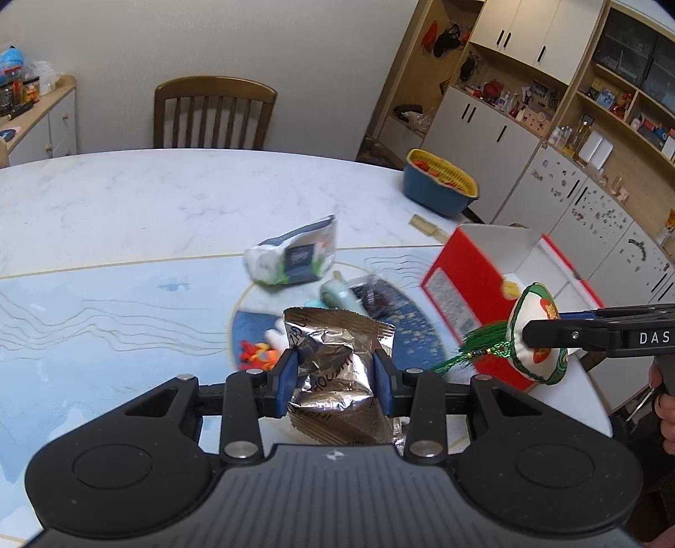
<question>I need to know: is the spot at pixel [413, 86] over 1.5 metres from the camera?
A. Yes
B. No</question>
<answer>A.</answer>
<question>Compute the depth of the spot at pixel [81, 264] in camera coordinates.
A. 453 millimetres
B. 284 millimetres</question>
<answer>B.</answer>
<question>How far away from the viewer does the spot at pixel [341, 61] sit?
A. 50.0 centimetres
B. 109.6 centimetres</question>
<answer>B.</answer>
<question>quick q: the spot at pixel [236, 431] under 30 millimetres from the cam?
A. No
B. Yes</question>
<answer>A.</answer>
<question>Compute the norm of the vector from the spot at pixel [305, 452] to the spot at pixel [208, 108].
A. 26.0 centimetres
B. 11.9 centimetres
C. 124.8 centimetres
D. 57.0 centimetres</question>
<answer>C.</answer>
